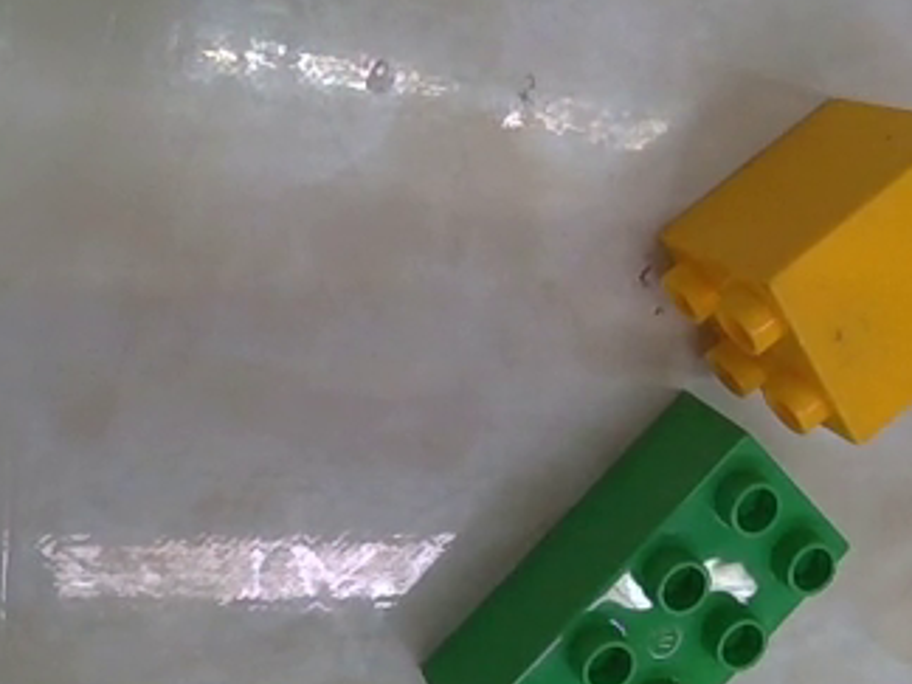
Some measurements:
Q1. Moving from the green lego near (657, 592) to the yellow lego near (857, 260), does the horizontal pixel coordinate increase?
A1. yes

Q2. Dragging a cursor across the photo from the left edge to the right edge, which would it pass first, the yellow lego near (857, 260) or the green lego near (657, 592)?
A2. the green lego

